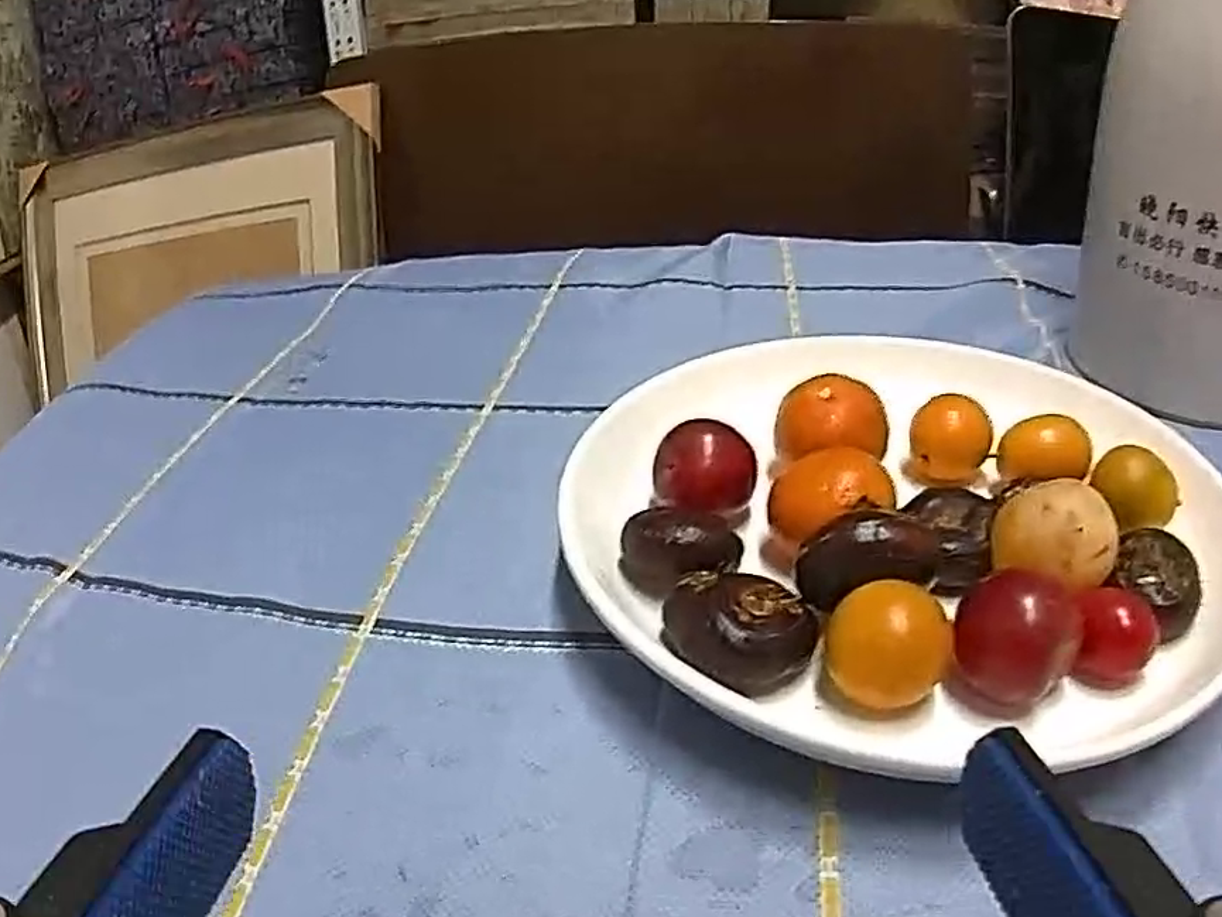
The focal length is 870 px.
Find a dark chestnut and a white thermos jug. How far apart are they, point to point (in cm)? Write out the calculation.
Dark chestnut: pixel (739, 629), depth ≈ 24.2 cm
White thermos jug: pixel (1209, 132), depth ≈ 31.8 cm
Difference across the image ≈ 33.3 cm
Depth difference = 31.8 − 24.2 = 7.6 cm
Straight-line distance = √(difference across the image² + depth difference²) = √(33.3² + 7.6²) = 34.2 cm
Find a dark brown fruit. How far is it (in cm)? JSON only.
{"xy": [1154, 565], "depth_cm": 24.7}
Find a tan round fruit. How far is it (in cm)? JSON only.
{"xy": [1060, 527], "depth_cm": 24.5}
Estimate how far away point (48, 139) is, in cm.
123.1
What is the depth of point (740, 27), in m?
1.02
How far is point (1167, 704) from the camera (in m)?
0.21
